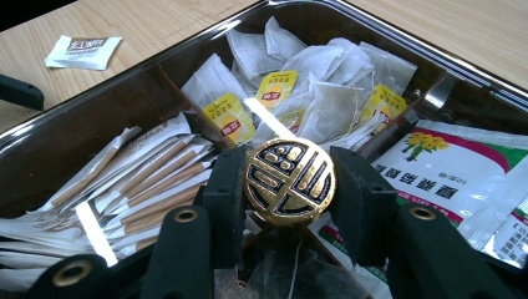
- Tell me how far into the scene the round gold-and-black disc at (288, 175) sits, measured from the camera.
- 83 millimeters
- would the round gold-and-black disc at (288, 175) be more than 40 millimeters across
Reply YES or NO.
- NO
